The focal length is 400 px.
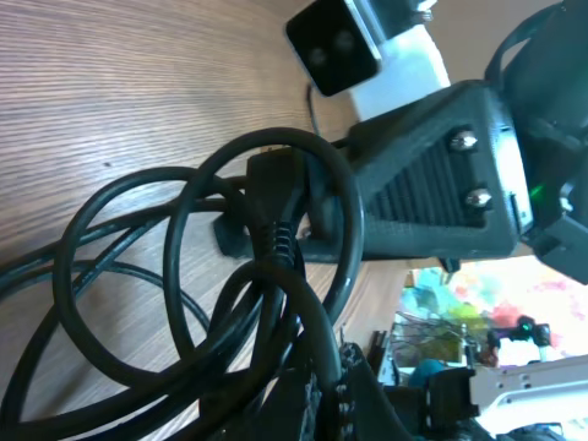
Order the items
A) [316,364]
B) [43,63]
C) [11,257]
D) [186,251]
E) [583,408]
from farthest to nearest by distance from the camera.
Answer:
[583,408]
[186,251]
[43,63]
[11,257]
[316,364]

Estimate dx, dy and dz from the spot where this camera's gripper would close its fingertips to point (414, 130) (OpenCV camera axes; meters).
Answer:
(0.030, -0.063, 0.029)

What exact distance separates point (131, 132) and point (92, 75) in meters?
0.037

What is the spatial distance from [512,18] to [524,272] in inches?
74.46

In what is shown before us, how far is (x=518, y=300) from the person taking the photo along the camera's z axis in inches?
89.40

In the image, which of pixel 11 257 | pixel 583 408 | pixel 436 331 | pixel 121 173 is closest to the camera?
pixel 11 257

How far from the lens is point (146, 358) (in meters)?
0.238

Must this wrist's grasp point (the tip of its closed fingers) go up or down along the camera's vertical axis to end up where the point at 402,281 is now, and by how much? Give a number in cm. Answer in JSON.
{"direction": "down", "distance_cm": 10.6}

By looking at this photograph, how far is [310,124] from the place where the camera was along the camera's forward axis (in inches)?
20.22

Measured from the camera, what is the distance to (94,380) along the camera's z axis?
20.8 cm

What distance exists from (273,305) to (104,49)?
20.9 centimetres

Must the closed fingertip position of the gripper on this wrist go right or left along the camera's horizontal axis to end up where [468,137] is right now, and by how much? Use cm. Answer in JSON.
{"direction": "right", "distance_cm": 4.8}

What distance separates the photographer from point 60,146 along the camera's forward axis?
0.209 m

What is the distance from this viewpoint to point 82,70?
0.226 metres

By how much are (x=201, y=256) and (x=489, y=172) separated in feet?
0.707

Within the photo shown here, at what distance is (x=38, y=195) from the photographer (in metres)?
0.196

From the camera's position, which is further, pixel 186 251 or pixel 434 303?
pixel 434 303

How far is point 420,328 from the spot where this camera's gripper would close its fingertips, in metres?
2.659

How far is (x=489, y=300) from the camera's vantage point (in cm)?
234.4

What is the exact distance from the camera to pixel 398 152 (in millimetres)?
122

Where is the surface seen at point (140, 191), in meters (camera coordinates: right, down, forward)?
(-0.092, -0.017, 0.251)

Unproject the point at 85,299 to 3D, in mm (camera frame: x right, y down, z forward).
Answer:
(-104, 40, 210)

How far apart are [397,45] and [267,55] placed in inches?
11.30

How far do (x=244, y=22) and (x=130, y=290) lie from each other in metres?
0.285

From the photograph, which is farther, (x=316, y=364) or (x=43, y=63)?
(x=43, y=63)

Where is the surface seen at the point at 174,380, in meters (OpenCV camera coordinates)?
(-0.030, 0.040, 0.103)

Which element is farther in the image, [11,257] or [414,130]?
[11,257]
